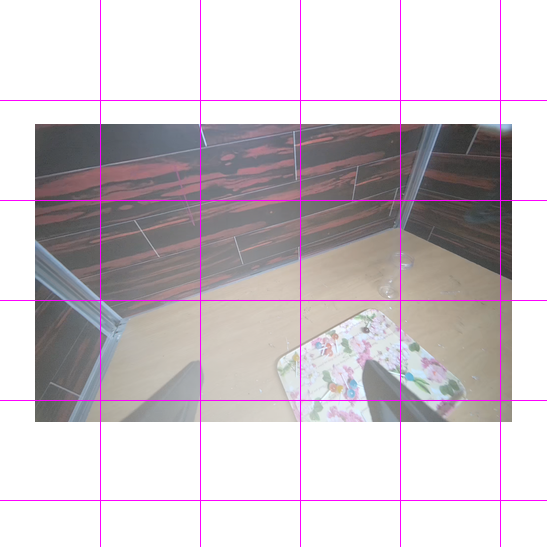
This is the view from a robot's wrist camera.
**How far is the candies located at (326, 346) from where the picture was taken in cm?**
About 38.7 cm

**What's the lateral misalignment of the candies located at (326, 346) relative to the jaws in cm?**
10.8 cm right

